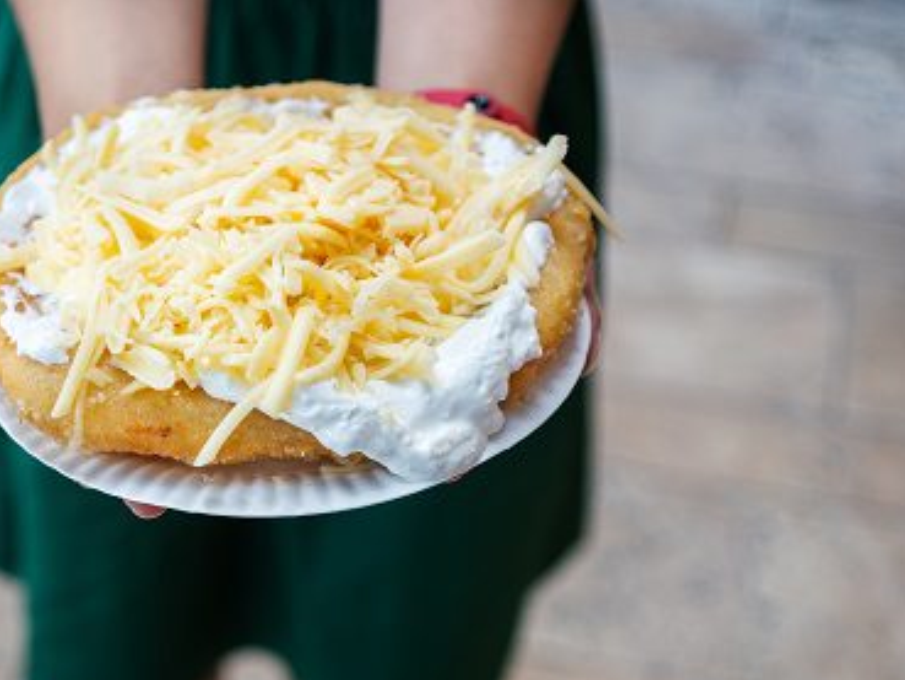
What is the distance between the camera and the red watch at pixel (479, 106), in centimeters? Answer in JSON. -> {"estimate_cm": 78.7}
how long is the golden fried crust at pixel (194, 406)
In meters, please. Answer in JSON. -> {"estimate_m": 0.198}
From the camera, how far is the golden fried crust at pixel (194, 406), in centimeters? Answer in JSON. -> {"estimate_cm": 70.5}
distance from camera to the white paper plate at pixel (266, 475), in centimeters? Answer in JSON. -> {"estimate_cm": 70.4}
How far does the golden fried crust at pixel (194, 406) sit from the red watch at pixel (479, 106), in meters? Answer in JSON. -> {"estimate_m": 0.172}
